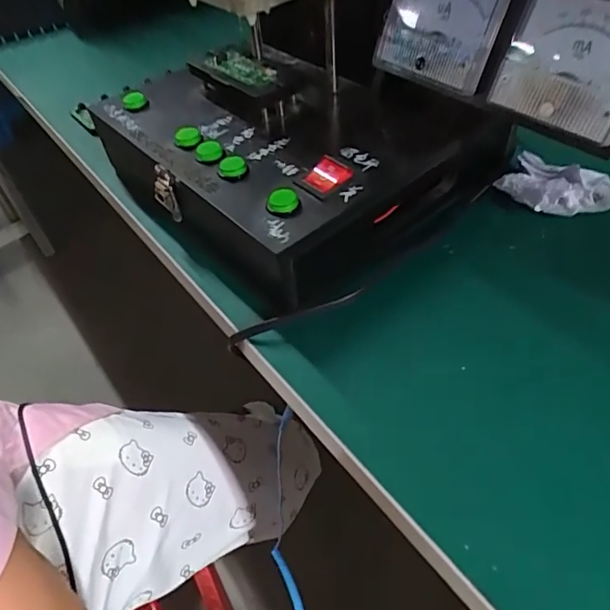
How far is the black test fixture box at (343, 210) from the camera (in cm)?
33.0
